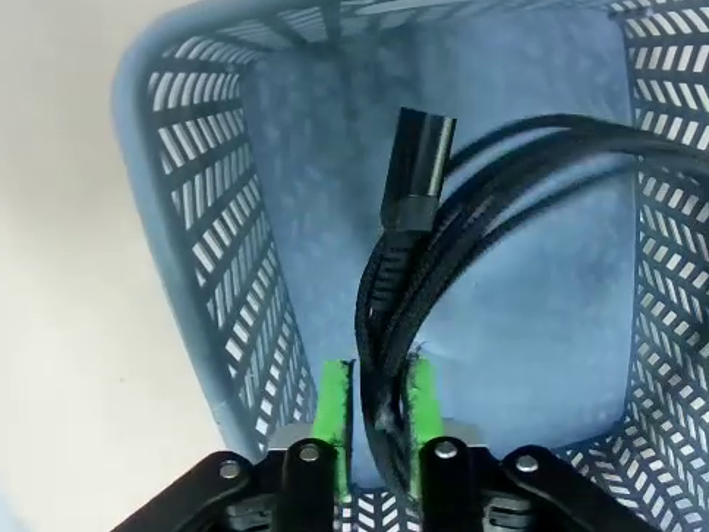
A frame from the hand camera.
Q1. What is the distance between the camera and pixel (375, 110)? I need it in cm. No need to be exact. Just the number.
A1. 25

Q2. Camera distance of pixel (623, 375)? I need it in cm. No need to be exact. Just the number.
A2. 32

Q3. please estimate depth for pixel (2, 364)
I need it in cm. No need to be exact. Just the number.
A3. 30

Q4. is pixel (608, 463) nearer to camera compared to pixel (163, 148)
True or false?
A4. false

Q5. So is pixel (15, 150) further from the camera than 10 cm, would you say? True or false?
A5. true

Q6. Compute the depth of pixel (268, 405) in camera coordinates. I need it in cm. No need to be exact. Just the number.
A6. 21

